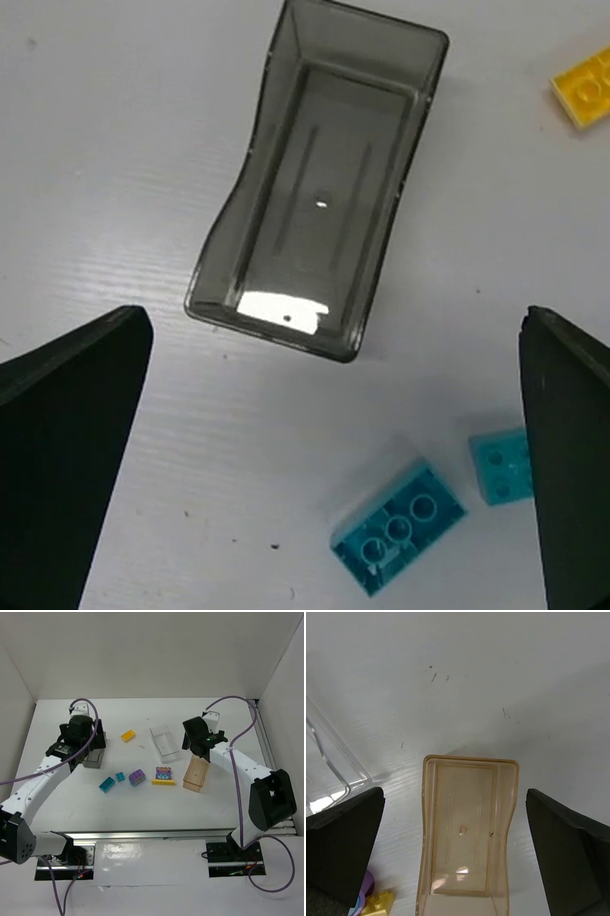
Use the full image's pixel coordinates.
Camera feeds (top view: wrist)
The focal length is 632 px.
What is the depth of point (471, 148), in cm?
35.1
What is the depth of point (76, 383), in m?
0.11
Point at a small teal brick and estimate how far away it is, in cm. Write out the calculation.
Position in the image: (501, 466)
Edges: (496, 432), (510, 502)
Span in the image = sqrt((510 - 496)^2 + (502 - 432)^2) = 71 px
Physical span ≈ 3.5 cm
Depth = focal length * physical span / span in the image = 632 * 3.5 / 71 = 31.2 cm
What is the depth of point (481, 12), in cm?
36.0
